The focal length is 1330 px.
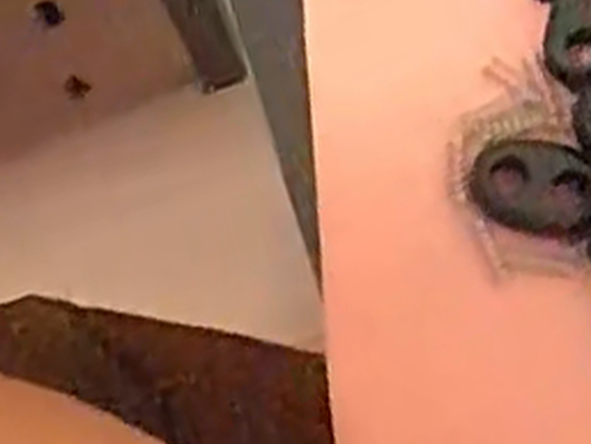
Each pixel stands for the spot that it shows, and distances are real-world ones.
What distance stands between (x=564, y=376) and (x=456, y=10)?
0.062 metres

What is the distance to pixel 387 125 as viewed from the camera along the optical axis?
0.214 meters

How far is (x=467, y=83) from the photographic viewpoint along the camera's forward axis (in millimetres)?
216

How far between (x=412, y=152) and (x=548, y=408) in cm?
4.6

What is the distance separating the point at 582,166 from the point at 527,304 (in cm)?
2.4

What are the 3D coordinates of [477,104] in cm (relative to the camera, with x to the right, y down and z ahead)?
(3.0, -1.9, 21.6)

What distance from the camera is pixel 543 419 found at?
0.666 feet

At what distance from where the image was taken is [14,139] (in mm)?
228

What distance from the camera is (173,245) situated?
259 millimetres

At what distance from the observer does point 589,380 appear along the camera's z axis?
20.3cm

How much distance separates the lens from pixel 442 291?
20.9 centimetres

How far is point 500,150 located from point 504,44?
0.018 metres

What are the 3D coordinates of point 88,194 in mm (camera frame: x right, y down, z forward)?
(-37, -5, 245)

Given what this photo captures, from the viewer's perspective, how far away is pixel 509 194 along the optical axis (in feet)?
0.690

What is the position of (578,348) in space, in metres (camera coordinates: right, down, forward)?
(0.044, 0.020, 0.205)

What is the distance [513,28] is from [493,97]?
12 mm

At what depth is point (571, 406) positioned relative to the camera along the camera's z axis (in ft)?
0.665

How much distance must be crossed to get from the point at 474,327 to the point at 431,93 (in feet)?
0.128
